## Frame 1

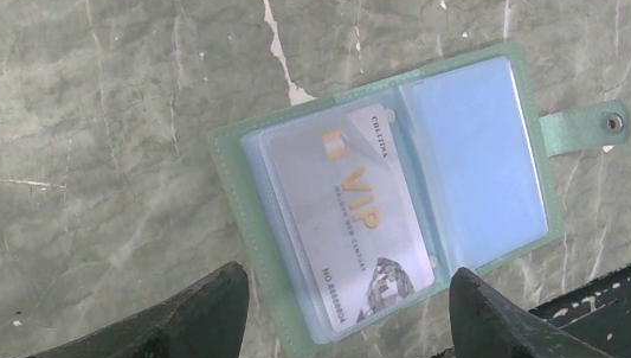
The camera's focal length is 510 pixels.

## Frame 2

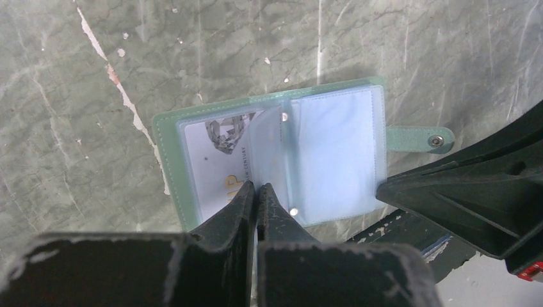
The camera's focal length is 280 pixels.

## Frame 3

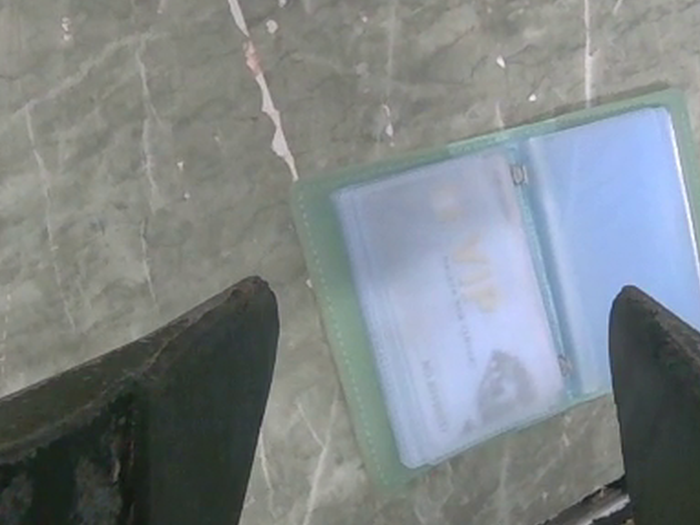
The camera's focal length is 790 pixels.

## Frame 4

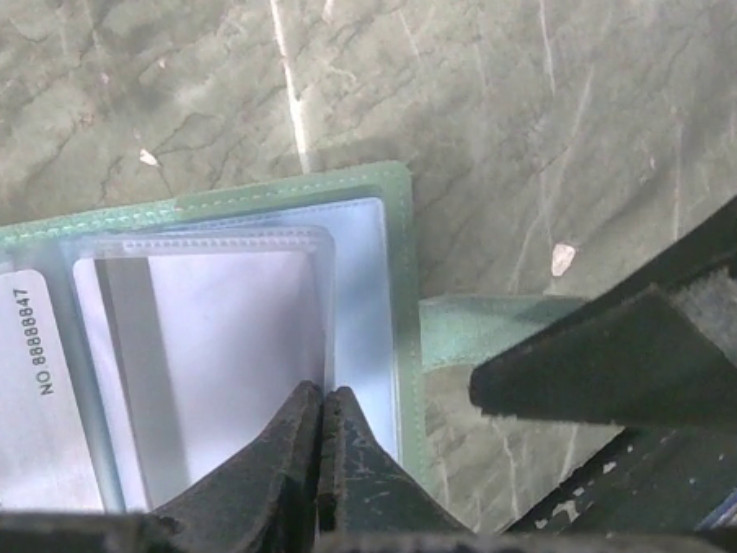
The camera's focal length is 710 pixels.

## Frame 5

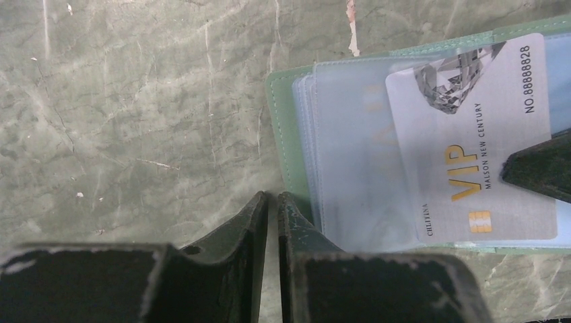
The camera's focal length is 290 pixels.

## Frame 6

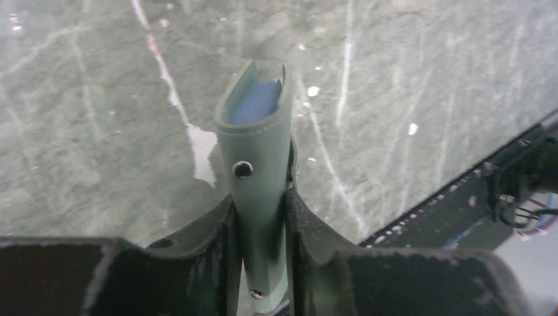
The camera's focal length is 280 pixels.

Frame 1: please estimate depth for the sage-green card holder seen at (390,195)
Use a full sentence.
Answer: The camera sees the sage-green card holder seen at (390,195) at a depth of 22.2 cm.
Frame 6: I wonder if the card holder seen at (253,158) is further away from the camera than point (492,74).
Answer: no
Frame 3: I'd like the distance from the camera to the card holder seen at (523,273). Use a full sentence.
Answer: Measured from the camera, the card holder seen at (523,273) is 26.8 cm away.
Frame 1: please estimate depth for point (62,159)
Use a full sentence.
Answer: Point (62,159) appears at a camera distance of 19.9 cm.
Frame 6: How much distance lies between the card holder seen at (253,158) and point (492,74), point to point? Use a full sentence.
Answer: As the crow flies, the card holder seen at (253,158) to point (492,74) is 30.2 cm.
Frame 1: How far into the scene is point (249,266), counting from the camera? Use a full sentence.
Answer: The estimated depth of point (249,266) from the camera is 21.7 cm.
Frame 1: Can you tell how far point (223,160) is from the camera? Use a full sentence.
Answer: Measured from the camera, point (223,160) is 21.3 cm away.
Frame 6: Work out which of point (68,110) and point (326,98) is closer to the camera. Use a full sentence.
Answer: Of point (68,110) and point (326,98), the shallower in depth is point (68,110).
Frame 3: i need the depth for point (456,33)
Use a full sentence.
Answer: Point (456,33) has a depth from the camera of 27.0 cm.
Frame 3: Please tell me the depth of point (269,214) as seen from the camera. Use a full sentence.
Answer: Seen from the camera, point (269,214) lies at a depth of 25.5 cm.
